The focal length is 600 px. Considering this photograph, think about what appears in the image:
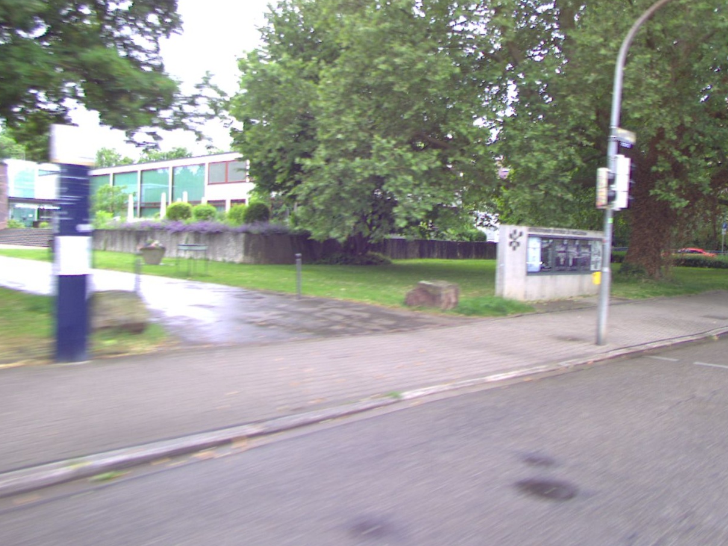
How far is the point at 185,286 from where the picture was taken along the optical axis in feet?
50.8

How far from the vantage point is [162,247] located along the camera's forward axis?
31277 millimetres

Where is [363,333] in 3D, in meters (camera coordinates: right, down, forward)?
(-0.02, 0.94, 9.70)

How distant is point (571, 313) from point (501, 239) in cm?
226

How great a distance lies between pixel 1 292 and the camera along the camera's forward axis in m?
11.3

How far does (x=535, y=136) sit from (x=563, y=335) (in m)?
8.14

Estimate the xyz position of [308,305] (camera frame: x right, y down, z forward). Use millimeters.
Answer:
(-1185, 667, 12647)

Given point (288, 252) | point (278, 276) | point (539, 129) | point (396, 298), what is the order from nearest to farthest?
point (396, 298), point (539, 129), point (278, 276), point (288, 252)

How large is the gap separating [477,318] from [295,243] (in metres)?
18.7

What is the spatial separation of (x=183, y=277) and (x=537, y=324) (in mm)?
11435

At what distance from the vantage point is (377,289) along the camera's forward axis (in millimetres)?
16478

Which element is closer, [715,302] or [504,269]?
[504,269]

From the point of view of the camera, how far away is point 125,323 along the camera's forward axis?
25.4 ft

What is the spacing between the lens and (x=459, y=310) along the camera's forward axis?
1301cm

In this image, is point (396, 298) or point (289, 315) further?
point (396, 298)

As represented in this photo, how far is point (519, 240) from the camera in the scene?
1453 centimetres

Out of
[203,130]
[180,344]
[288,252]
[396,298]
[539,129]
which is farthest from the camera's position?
[288,252]

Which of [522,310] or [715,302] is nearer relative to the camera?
[522,310]

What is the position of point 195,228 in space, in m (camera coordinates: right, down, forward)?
(-8.41, -2.13, 29.29)

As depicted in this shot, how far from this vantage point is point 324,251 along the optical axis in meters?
31.2

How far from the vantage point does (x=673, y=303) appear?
16.5m

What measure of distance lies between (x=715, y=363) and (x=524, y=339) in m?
2.65

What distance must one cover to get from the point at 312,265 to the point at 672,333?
55.2ft
